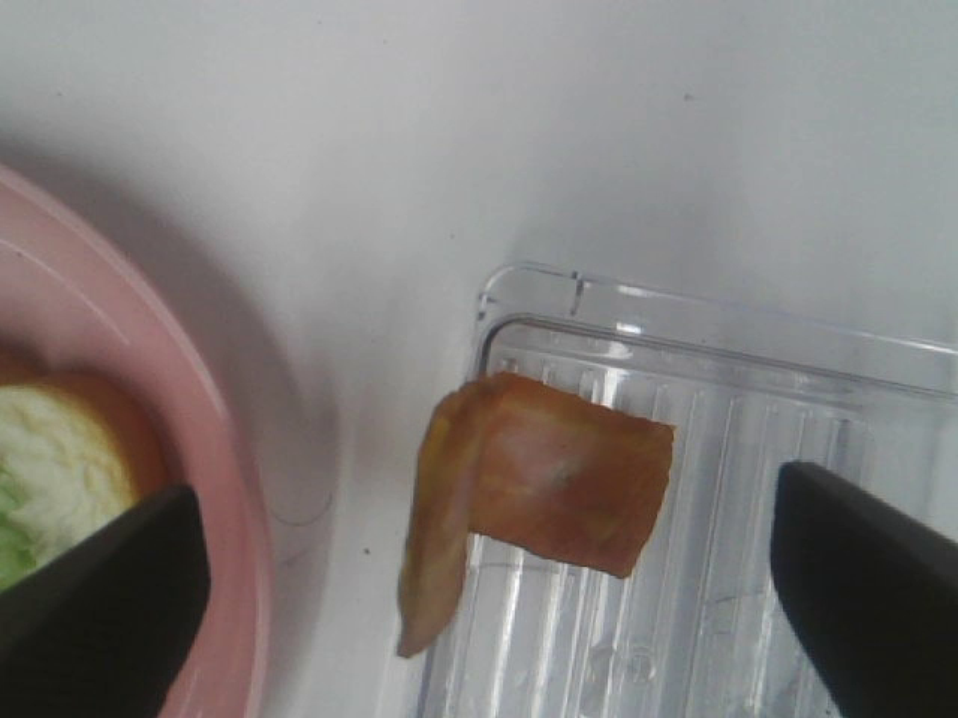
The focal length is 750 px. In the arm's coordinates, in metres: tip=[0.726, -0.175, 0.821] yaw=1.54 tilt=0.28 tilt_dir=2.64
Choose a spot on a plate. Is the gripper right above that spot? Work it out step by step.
Plate: at (78, 305)
Where the gripper would land: (473, 509)
Offset right in the image ≈ -0.085 m
Offset up in the image ≈ 0.029 m
Image right, in the arm's axes = (cos(yaw), sin(yaw)) = (cos(1.54), sin(1.54)) = (0.031, 1.000)
Image up, in the arm's axes = (-sin(yaw), cos(yaw)) = (-1.000, 0.031)
Move = offset right × image right + offset up × image up = -0.085 × (0.031, 1.000) + 0.029 × (-1.000, 0.031) = (-0.032, -0.084) m
Goal = tip + move = (0.726, -0.175) + (-0.032, -0.084) = (0.694, -0.259) m
Length of the move = √((-0.032)² + (-0.084)²) = 0.090 m
Lined up (within 0.02 m)? 0.090 ≥ 0.02, so no
